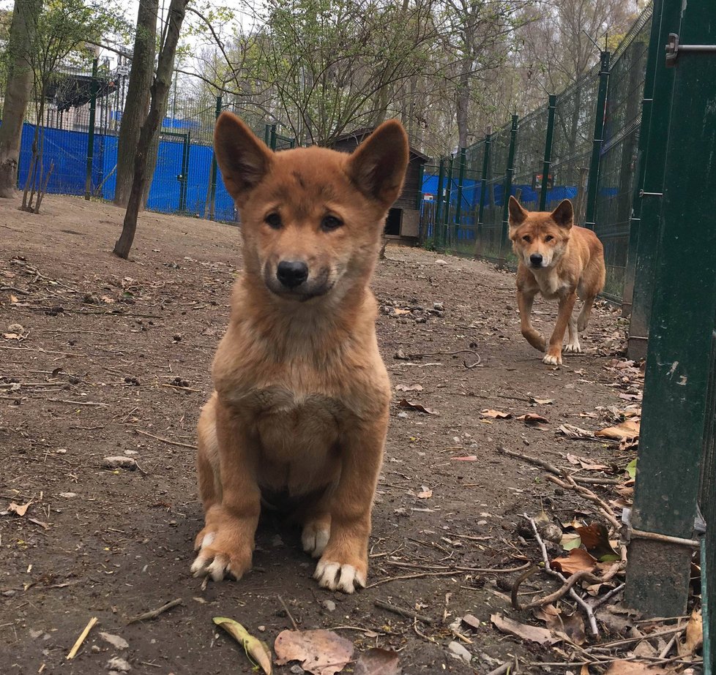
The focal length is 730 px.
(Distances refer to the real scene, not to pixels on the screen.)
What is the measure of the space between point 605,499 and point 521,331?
15.4 feet

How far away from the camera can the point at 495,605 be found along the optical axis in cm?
263

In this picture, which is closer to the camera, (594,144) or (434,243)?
(594,144)

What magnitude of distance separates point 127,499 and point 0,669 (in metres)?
1.28

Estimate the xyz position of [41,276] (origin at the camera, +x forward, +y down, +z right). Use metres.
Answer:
(8.34, -0.70, -3.63)

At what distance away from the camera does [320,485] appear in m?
3.00

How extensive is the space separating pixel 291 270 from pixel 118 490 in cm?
152

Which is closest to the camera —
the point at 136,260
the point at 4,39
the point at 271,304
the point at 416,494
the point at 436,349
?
the point at 271,304

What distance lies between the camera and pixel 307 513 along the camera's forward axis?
10.2ft

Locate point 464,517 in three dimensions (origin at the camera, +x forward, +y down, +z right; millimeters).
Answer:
(3420, 846, 501)

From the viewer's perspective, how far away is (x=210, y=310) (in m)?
8.27

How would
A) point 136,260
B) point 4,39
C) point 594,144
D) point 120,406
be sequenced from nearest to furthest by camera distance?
point 120,406 → point 136,260 → point 594,144 → point 4,39

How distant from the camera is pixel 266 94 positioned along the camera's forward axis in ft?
62.8

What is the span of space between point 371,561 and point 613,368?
504 centimetres

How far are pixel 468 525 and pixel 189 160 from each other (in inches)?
971

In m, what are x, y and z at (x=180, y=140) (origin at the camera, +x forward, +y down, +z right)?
(26.14, -7.08, -6.38)

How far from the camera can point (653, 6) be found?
869 cm

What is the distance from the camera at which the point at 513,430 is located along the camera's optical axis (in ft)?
16.2

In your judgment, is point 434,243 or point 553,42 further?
point 553,42

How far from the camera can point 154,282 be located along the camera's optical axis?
31.0 ft

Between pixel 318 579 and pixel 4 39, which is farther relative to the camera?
pixel 4 39

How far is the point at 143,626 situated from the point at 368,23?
11891mm

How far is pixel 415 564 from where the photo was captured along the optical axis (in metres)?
2.91
